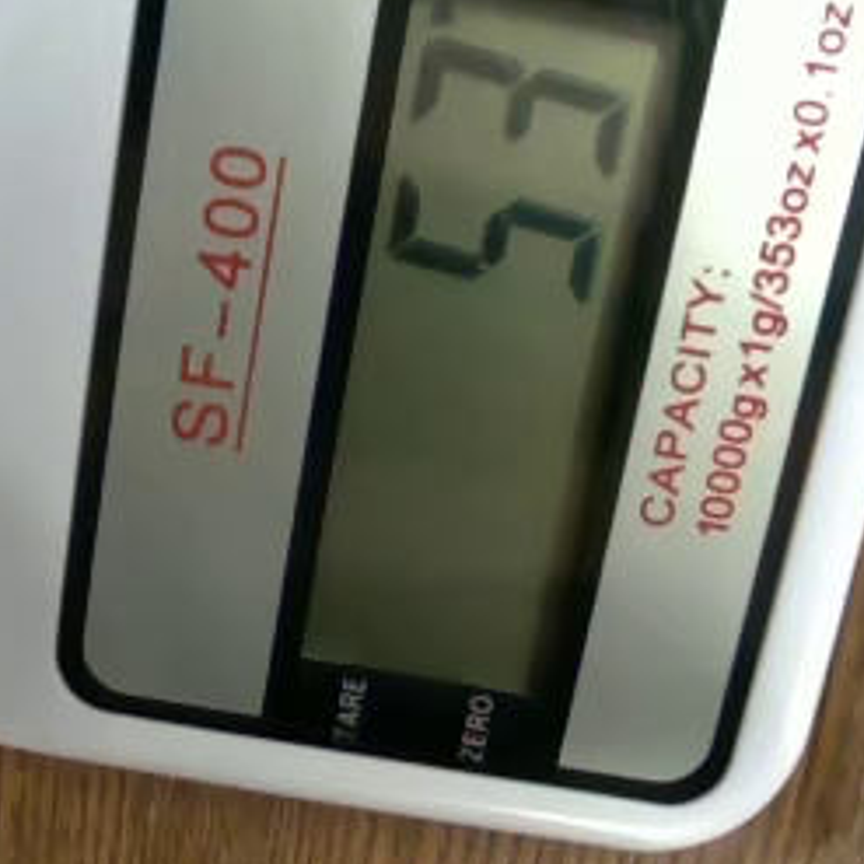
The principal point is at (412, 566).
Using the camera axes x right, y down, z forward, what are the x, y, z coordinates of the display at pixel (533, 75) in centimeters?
(0.9, -3.6, 8.3)
